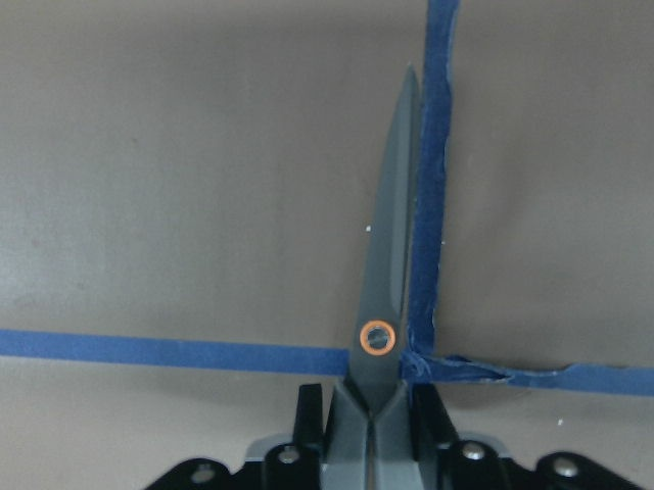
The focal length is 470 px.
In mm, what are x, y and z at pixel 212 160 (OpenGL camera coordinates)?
(-42, 29, -166)

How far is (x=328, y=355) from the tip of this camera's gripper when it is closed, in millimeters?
25

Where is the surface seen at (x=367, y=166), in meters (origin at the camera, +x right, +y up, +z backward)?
(0.012, 0.027, -0.163)

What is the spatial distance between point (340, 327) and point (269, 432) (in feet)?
0.159

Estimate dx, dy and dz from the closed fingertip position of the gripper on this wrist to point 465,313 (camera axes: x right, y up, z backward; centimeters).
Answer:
(3.5, 3.4, -0.6)

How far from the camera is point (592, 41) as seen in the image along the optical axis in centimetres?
15.4

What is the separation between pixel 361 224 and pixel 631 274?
0.094 meters

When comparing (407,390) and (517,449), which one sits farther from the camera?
(517,449)

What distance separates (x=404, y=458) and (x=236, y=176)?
10.6 cm

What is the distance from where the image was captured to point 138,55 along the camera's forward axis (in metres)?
0.163

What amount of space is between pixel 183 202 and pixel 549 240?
12.8cm

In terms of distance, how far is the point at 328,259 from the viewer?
6.58 inches

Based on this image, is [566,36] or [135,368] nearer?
[566,36]

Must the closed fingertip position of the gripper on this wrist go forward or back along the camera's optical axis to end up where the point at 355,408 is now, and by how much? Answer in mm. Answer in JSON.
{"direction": "back", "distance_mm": 18}

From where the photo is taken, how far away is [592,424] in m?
0.168

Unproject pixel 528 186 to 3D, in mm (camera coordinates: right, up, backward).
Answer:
(67, 20, -161)

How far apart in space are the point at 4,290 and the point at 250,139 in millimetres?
109

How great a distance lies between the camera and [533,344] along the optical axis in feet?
0.546

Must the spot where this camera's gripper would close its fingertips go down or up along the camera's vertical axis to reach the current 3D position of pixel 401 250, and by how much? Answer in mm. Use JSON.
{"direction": "up", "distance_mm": 56}

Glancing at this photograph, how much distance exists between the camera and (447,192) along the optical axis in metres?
0.162

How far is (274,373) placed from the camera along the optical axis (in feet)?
0.568

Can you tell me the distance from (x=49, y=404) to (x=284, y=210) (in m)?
0.118

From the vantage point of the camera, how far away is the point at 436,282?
0.542ft

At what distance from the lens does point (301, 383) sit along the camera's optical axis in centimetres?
17.3
